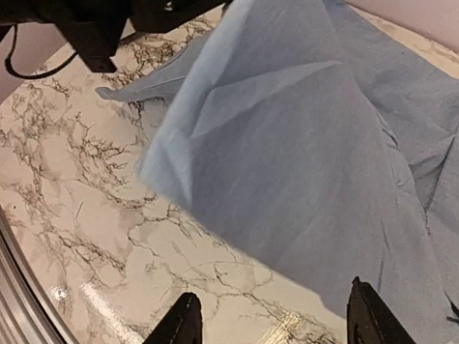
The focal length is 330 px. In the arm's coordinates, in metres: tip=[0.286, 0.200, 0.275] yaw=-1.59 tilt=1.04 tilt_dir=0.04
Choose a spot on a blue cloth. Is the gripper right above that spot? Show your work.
Blue cloth: pixel (434, 156)
Going straight down, the gripper lands at: (294, 326)
Offset right in the picture ≈ 0.195 m
Offset up in the picture ≈ 0.192 m
Picture right, in the arm's axes = (cos(yaw), sin(yaw)) = (cos(-1.59), sin(-1.59)) = (-0.019, -1.000)
Picture up, in the arm's axes = (-sin(yaw), cos(yaw)) = (1.000, -0.019)
Move = offset right * picture right + offset up * picture up = 0.195 * (-0.019, -1.000) + 0.192 * (1.000, -0.019) = (0.188, -0.199) m
New position = tip + move = (0.286, 0.200) + (0.188, -0.199) = (0.474, 0.001) m
Length of the move = sqrt(0.188^2 + (-0.199)^2) = 0.274 m
Lined up (within 0.02 m)? 0.274 >= 0.02, so no
